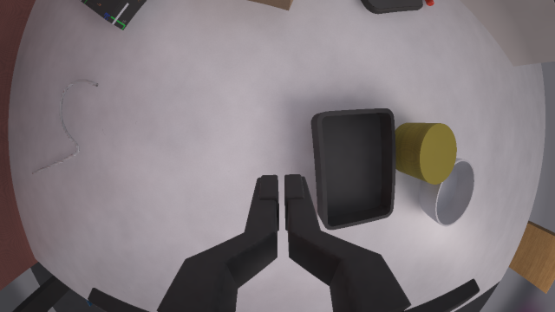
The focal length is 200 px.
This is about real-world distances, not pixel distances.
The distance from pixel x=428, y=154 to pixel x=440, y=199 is 9cm.
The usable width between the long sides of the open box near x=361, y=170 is 5cm.
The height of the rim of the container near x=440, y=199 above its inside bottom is 2cm.
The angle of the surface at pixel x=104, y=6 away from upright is 90 degrees.
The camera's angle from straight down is 9 degrees.
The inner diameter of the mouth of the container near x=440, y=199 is 6cm.
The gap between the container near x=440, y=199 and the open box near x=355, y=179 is 4cm.
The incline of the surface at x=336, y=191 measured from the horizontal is 0 degrees.
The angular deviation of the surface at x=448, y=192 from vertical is 89 degrees.
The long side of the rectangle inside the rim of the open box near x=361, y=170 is 7cm.
